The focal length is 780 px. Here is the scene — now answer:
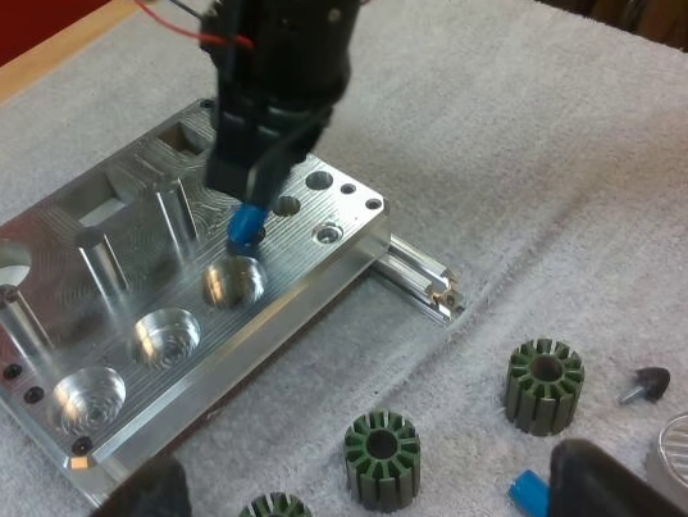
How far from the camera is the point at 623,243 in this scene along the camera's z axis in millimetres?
510

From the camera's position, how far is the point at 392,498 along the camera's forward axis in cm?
39.1

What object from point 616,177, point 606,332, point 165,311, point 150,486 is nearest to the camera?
point 150,486

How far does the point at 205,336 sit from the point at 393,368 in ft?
0.372

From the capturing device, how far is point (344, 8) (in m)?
0.320

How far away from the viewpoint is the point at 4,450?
44.0cm

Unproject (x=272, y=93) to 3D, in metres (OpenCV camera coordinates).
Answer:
(-0.031, -0.072, 0.343)

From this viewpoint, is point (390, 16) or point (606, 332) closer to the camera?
point (606, 332)

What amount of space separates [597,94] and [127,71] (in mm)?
384

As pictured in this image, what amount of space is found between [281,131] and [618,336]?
0.243 metres

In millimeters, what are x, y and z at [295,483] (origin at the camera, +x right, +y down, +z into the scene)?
(-26, 120, 416)

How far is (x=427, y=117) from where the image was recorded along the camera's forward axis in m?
0.604

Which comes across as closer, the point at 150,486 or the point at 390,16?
the point at 150,486

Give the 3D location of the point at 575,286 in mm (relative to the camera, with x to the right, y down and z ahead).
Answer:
(144, 18, 489)

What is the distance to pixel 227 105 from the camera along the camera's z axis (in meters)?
0.346

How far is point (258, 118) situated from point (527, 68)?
1.163 feet

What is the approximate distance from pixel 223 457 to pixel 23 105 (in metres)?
0.372

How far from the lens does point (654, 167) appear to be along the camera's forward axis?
553 millimetres

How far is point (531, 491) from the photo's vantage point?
391 mm

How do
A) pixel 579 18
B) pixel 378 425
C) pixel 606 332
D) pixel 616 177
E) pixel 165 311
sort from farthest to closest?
pixel 579 18
pixel 616 177
pixel 606 332
pixel 165 311
pixel 378 425

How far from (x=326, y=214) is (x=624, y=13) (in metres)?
0.856

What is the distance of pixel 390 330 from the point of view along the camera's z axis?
475 mm

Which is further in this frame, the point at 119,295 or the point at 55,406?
the point at 119,295
